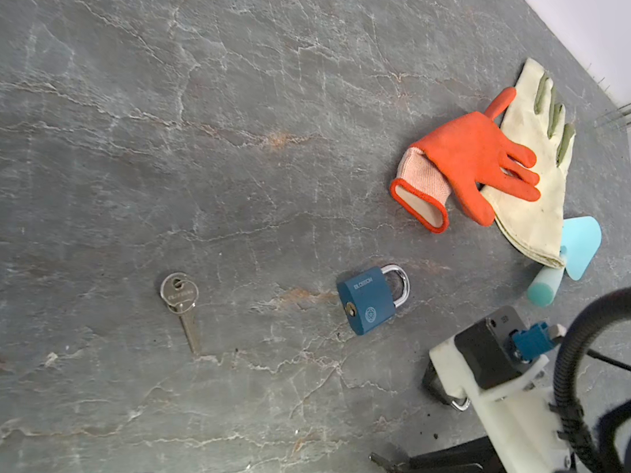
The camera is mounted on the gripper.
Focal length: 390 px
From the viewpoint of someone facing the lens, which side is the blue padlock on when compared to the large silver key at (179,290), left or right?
left
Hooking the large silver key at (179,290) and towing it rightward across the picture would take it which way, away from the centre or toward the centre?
toward the centre
